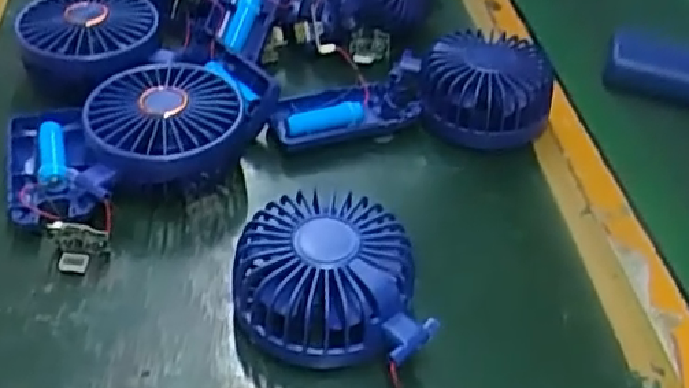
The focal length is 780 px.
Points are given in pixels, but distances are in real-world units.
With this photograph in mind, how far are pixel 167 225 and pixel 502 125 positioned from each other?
0.208m

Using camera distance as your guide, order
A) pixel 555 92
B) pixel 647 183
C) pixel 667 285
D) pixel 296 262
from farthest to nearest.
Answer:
pixel 647 183 → pixel 555 92 → pixel 667 285 → pixel 296 262

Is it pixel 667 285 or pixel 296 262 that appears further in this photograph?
pixel 667 285

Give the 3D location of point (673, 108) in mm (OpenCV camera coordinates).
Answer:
(244, -63, 573)

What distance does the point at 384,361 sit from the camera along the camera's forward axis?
1.170 feet

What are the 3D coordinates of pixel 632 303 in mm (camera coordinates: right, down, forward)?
(150, 57, 402)

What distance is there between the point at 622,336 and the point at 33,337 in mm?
285

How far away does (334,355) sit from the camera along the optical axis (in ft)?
1.166

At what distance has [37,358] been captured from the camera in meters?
0.359

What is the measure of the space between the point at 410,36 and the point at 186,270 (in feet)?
0.804

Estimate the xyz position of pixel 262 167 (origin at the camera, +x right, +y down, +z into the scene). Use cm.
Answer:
(-5.1, -1.6, 48.5)

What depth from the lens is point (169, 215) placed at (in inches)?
17.19

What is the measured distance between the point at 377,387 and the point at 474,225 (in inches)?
5.21

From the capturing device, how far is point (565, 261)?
419 mm

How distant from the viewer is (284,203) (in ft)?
1.263

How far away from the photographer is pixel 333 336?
0.354 m

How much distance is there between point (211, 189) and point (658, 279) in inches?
10.02

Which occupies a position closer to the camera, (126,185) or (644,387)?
(644,387)

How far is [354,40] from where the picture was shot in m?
0.557

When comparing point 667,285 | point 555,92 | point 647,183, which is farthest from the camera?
point 647,183

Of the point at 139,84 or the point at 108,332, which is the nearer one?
the point at 108,332

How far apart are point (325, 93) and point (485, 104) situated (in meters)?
0.104

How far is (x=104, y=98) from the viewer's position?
0.446 m
